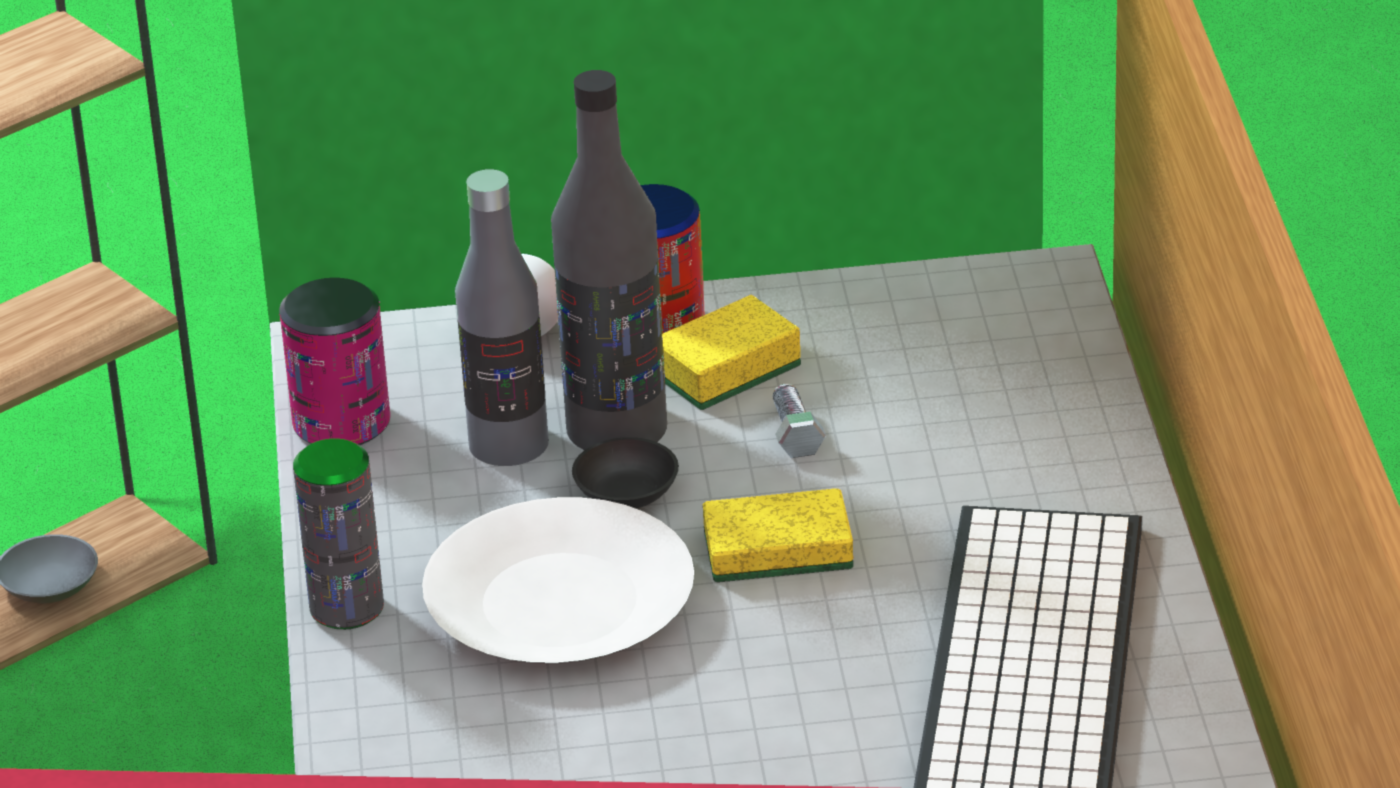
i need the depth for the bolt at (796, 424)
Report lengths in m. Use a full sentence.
The estimated depth of the bolt at (796, 424) from the camera is 3.26 m.
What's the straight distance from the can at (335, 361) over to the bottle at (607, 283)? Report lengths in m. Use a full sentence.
A straight line from the can at (335, 361) to the bottle at (607, 283) would be 0.22 m long.
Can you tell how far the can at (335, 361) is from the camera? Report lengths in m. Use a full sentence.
In this image, the depth of the can at (335, 361) is roughly 3.26 m.
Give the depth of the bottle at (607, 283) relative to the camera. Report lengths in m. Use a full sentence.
From the viewpoint of this photo, the bottle at (607, 283) is 3.20 m away.
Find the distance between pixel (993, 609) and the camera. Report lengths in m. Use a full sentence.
Looking through the camera, pixel (993, 609) is about 3.09 m away.
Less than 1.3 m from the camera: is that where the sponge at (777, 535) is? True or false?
false
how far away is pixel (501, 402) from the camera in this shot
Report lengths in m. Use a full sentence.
In camera coordinates, pixel (501, 402) has a depth of 3.25 m.
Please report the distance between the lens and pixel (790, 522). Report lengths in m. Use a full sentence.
Looking through the camera, pixel (790, 522) is about 3.17 m away.
